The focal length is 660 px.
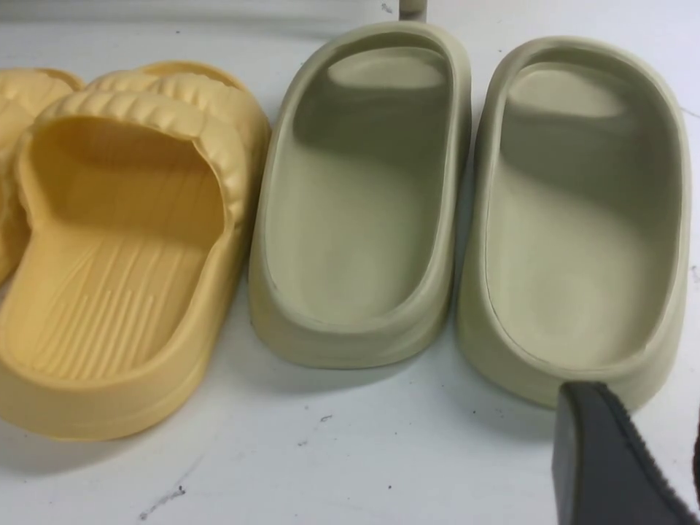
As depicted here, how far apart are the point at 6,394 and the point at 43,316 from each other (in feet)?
0.124

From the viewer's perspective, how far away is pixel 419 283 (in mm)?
262

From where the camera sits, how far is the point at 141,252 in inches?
12.07

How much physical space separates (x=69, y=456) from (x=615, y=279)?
228mm

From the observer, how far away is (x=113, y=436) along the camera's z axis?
25.1 cm

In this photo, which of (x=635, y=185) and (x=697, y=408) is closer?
(x=697, y=408)

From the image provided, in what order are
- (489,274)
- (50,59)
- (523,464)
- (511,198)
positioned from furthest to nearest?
(50,59), (511,198), (489,274), (523,464)

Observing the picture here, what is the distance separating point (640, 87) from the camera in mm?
302

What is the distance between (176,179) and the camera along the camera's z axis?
339mm

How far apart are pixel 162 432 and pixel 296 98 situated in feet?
0.558

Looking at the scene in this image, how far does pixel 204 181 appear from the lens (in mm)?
334

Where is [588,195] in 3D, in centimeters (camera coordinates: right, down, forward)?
(11.2, -3.1, 30.7)

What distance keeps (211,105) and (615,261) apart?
0.663 ft

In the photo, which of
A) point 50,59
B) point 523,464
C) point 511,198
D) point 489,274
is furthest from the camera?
point 50,59

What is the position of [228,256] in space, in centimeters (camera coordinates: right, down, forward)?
(-5.3, -0.3, 29.5)

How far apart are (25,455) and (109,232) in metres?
0.105

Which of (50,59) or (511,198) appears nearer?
(511,198)

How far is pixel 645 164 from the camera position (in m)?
0.304

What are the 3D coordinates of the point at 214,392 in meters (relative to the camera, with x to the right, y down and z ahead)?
(-0.055, 0.053, 0.274)

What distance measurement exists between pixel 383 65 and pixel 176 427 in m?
0.207

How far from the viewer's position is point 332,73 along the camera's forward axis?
348mm

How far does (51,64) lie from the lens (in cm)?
49.1

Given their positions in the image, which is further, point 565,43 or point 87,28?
point 87,28
